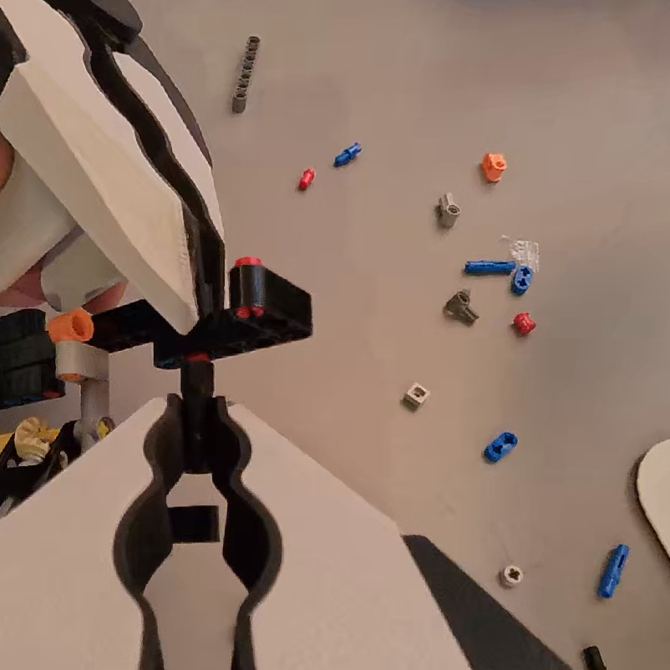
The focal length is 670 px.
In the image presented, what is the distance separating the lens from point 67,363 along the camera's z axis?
0.510 feet

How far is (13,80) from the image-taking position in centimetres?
14.3

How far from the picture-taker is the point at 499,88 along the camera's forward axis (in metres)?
0.46

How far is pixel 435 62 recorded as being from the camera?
459 mm

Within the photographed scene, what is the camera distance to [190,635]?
0.729ft

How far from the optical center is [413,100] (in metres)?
0.43

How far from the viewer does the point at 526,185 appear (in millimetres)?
410
